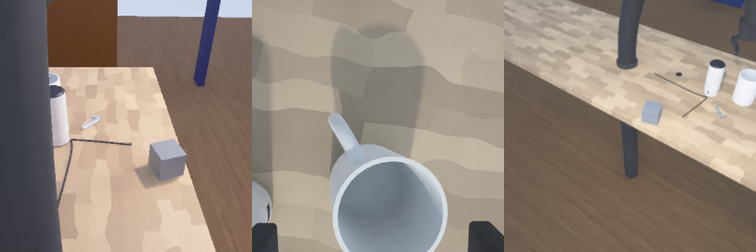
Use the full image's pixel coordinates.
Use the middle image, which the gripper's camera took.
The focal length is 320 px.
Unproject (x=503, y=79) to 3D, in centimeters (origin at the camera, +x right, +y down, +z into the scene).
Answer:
(12.7, -4.7, 32.6)

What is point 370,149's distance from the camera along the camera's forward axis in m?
0.252

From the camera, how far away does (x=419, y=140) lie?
31.2 centimetres

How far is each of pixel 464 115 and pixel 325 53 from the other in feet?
0.485

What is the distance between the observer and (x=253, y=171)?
28.7cm

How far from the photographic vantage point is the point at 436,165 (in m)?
0.316

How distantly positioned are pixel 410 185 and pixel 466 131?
0.282ft

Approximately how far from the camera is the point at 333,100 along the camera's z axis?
0.977 feet

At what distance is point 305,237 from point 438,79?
19.6cm

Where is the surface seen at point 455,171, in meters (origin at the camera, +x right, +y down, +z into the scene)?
(0.077, 0.045, 0.319)

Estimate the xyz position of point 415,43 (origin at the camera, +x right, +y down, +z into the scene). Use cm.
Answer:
(3.6, -8.0, 31.0)

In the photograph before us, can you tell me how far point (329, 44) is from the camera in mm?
296

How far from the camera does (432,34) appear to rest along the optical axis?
1.026 ft

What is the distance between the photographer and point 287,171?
0.292 m

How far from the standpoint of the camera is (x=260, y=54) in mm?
286
